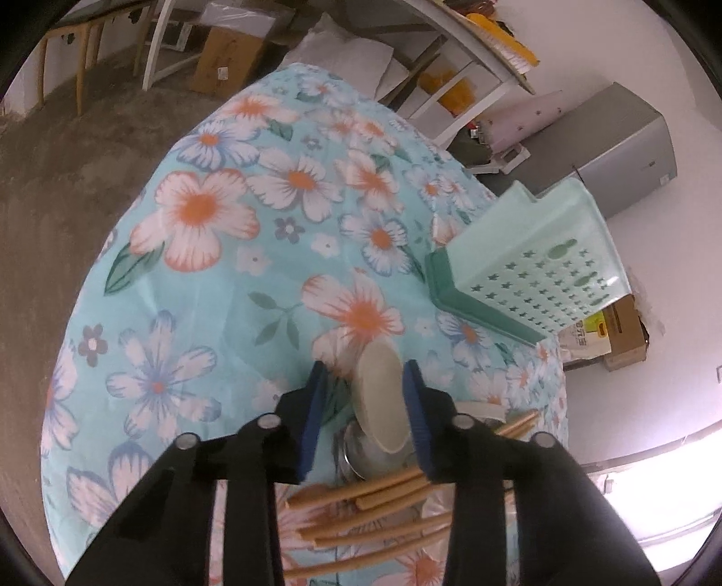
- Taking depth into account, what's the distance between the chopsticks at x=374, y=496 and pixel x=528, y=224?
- ~17.9 centimeters
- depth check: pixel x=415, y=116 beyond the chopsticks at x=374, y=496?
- Yep
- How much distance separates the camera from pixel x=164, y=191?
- ~11.0 centimeters
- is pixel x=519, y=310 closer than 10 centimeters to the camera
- Nope
